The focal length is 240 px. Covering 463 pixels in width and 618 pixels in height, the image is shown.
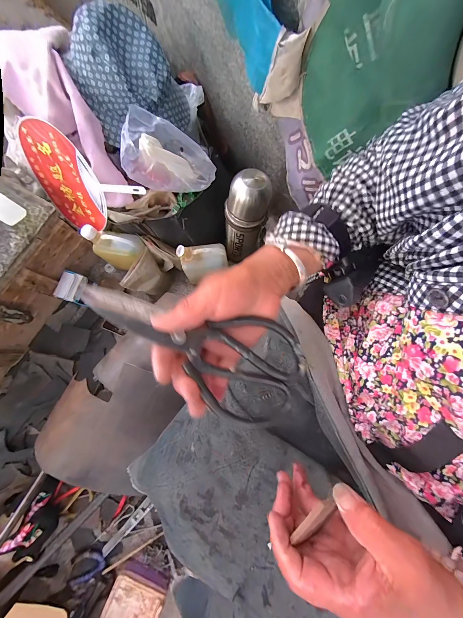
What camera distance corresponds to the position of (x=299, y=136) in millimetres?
456

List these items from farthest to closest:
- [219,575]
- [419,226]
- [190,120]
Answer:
[190,120]
[219,575]
[419,226]

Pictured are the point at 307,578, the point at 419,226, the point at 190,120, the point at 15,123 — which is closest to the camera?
the point at 307,578

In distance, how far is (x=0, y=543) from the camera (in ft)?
1.185

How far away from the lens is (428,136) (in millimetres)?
176

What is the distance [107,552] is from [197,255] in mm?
726

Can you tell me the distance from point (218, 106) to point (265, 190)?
1.043 ft

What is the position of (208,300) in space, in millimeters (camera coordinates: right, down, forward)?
(-19, -7, 199)

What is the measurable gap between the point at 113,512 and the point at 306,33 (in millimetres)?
966

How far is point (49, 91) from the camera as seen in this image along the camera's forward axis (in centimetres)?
43.5

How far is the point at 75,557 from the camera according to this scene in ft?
1.860

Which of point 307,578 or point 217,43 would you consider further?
point 217,43

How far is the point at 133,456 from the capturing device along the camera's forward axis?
445mm

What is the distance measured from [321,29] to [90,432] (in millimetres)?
695

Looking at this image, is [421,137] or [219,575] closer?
[421,137]

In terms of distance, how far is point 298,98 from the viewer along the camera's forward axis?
1.376 feet

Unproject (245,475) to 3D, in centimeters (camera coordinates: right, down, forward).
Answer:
(1.6, 18.7, 27.5)

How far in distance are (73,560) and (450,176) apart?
925 millimetres

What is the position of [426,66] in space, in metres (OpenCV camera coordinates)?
(0.190, -0.236, 0.238)

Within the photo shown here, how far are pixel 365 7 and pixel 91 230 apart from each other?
1.833 feet

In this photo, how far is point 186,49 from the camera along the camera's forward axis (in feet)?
1.822

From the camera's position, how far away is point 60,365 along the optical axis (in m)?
0.636
